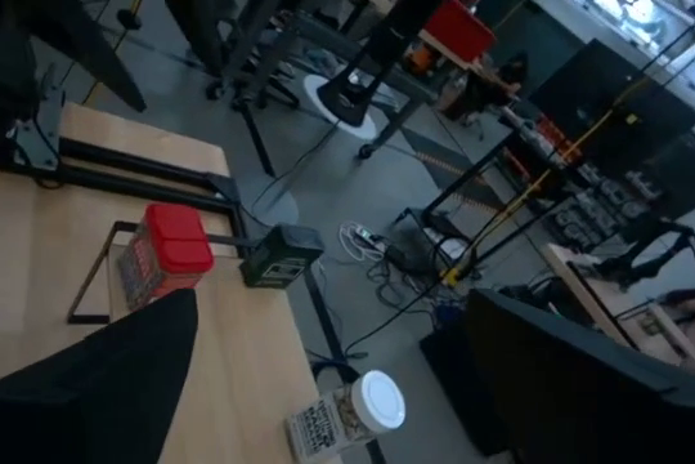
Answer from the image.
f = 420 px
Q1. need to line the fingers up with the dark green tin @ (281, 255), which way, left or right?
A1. Confirmed: left.

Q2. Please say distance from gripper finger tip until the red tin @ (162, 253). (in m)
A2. The gap is 0.242 metres.

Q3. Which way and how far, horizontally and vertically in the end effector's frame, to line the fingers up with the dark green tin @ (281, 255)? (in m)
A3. Shift 0.022 metres to the left and 0.117 metres down.

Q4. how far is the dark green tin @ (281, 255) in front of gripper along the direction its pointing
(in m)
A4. About 0.302 metres along the axis.

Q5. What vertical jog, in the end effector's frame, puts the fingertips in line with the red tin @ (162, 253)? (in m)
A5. In gripper coordinates, the vertical correction needed to align with the red tin @ (162, 253) is 0.072 metres down.

